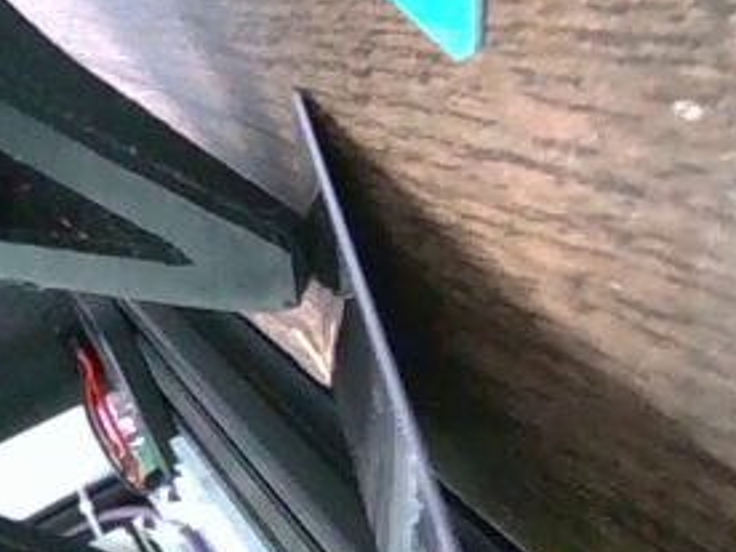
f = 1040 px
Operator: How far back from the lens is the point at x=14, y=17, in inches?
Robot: The z-distance from the camera to the point at x=14, y=17 is 4.5 in.
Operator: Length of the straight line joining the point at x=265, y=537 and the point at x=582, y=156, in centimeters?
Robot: A string stretched from the point at x=265, y=537 to the point at x=582, y=156 would measure 22.2 cm.
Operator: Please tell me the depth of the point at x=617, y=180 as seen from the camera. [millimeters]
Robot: Seen from the camera, the point at x=617, y=180 lies at a depth of 61 mm.
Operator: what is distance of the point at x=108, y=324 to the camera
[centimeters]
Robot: The point at x=108, y=324 appears at a camera distance of 35.4 cm.
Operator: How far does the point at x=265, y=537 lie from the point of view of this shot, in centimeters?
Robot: Relative to the camera, the point at x=265, y=537 sits at a depth of 26.9 cm.
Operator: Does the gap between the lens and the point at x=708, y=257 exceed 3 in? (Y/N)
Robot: N
